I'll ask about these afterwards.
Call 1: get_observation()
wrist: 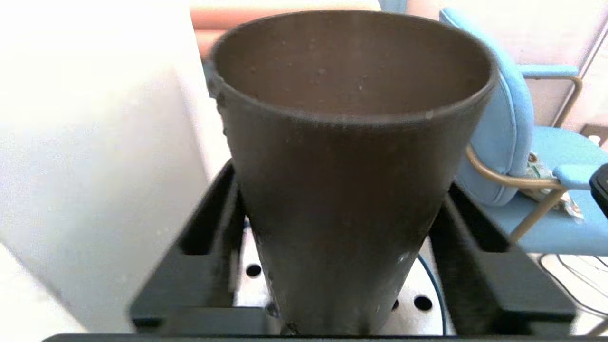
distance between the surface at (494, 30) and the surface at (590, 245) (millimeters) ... 625
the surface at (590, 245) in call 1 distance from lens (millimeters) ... 649
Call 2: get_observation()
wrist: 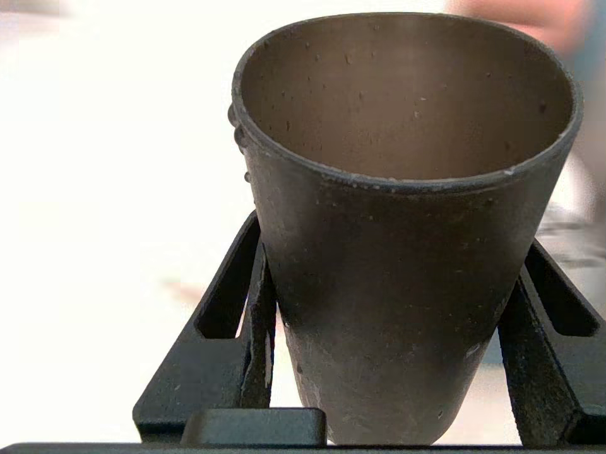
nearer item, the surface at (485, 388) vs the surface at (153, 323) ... surface at (485, 388)
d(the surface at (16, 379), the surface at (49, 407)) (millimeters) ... 40
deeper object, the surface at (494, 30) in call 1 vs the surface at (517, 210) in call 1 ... surface at (494, 30) in call 1
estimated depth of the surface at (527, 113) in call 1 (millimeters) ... 479
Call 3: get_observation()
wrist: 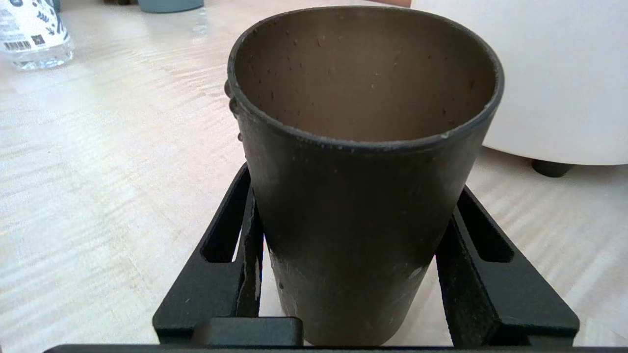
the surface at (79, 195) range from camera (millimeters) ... 221
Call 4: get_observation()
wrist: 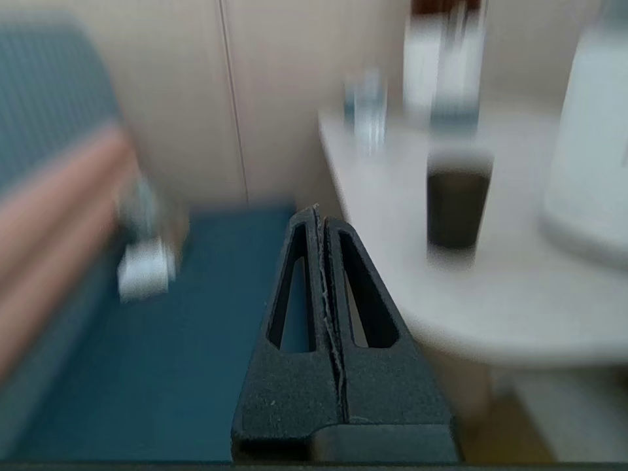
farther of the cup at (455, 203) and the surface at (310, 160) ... surface at (310, 160)
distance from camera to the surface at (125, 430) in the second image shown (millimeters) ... 259
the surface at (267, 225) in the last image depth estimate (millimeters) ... 1423
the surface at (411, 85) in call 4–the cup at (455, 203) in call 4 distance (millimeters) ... 872
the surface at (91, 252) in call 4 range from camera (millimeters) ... 978
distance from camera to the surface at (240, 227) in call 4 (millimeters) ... 1430
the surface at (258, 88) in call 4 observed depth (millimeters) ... 1492
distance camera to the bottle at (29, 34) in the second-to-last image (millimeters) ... 391
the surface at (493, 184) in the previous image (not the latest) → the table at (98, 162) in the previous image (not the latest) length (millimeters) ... 295
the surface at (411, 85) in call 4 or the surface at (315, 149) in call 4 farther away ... surface at (315, 149) in call 4
